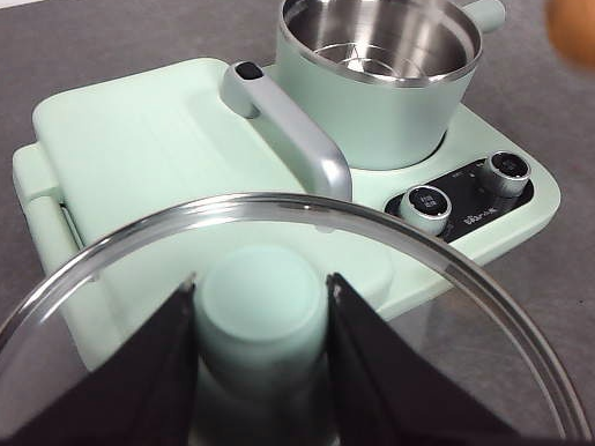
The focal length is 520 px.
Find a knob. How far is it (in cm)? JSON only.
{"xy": [423, 206], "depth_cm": 35.9}
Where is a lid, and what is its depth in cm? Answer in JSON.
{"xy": [475, 335], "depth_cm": 16.4}
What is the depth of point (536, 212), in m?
0.391
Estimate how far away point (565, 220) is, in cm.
46.4
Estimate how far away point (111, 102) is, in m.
0.399
